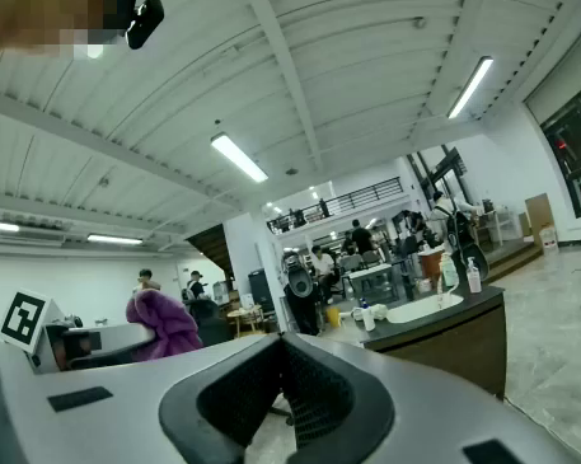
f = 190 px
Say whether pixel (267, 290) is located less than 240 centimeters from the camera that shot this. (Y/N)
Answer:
N.
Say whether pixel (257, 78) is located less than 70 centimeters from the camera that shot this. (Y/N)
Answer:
N.
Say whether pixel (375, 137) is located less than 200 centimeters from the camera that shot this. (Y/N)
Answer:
N.
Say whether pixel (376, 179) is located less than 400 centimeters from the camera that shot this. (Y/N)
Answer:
N.
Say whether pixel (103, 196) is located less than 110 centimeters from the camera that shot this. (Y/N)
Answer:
N.
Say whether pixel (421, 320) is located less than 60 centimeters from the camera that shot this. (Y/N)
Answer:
N.
